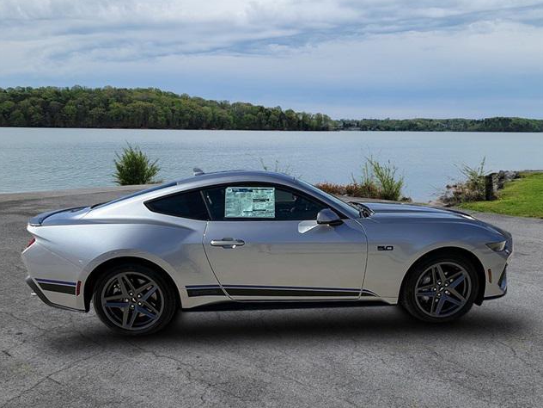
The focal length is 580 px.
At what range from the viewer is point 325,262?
5.14 metres

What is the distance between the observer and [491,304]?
20.7 feet

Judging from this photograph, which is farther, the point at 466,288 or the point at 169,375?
the point at 466,288

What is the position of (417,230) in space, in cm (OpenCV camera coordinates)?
(135, 24, 530)

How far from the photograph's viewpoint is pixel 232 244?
199 inches

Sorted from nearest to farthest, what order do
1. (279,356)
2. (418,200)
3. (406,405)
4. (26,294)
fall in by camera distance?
(406,405) < (279,356) < (26,294) < (418,200)

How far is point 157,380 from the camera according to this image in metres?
4.26

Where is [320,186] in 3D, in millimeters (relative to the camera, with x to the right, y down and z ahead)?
(1705, -608, 19874)

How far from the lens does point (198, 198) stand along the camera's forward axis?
5.25 m

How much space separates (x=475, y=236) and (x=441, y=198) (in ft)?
50.0

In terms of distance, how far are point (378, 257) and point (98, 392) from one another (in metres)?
2.60

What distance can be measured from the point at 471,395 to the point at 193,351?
2224 millimetres

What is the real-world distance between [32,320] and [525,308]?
5116mm

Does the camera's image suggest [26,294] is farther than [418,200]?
No

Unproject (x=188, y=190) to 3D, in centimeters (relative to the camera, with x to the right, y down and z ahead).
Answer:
(-76, -12, 527)

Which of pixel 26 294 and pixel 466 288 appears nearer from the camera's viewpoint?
pixel 466 288

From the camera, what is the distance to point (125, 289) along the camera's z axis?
16.7 feet

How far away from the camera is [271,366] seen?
4.53 metres

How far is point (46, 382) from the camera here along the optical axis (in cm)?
427

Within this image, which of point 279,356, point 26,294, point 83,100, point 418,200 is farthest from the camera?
point 83,100

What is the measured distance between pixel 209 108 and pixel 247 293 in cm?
5567

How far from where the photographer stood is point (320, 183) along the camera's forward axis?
20515 millimetres

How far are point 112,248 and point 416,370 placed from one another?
2.72 meters
